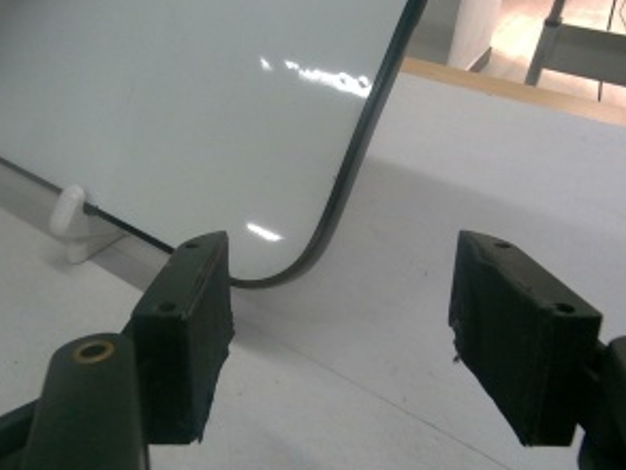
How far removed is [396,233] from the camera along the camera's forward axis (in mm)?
241

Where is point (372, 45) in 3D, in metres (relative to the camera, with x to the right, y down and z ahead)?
(0.020, -0.064, 0.159)

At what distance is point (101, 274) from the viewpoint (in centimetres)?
20.9

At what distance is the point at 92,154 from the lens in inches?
8.01

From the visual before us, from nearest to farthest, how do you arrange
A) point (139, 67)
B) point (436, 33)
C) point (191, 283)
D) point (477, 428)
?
point (191, 283) < point (477, 428) < point (139, 67) < point (436, 33)

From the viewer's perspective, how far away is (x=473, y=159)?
30.1 cm

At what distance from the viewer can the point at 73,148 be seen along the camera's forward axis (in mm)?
208

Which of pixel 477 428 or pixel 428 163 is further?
pixel 428 163

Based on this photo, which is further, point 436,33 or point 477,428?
point 436,33

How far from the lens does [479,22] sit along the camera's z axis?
190.8 cm

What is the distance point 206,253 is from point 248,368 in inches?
3.83

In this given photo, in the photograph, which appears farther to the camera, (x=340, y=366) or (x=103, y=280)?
(x=103, y=280)

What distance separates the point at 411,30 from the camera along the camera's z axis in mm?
160

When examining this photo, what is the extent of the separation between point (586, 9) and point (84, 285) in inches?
114.52

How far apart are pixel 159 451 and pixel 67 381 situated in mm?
105

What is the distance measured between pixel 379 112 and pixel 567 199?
0.165 meters

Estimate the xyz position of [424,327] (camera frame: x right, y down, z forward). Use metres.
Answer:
(0.046, 0.039, 0.194)

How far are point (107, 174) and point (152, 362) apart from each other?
0.151 meters

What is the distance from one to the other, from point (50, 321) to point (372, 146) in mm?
213

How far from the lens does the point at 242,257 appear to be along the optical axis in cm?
17.1

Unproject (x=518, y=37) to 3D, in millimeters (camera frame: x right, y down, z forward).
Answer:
(1022, -987, 2345)

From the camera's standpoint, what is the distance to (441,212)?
0.840ft

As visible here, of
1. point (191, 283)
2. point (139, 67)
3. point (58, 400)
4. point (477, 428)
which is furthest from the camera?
point (139, 67)
